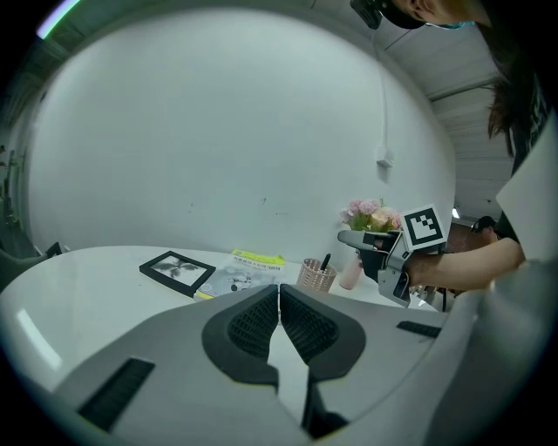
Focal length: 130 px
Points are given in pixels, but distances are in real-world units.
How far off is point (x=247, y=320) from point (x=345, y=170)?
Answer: 61.2 centimeters
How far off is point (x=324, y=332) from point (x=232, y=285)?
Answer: 27.8 centimeters
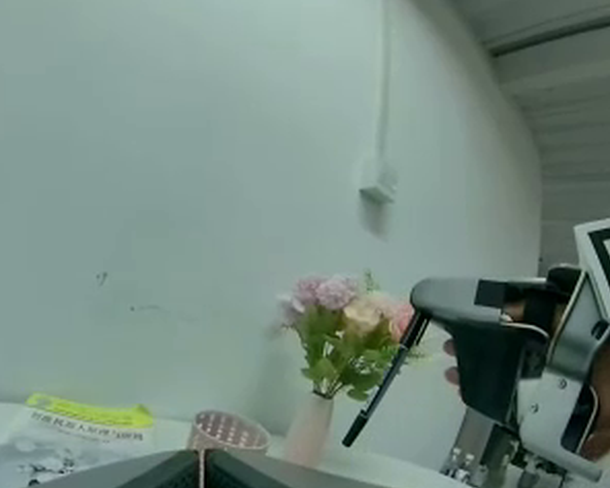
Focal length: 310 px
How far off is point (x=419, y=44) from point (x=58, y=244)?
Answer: 126.1 centimeters
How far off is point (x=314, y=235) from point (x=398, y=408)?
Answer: 63.0 centimeters
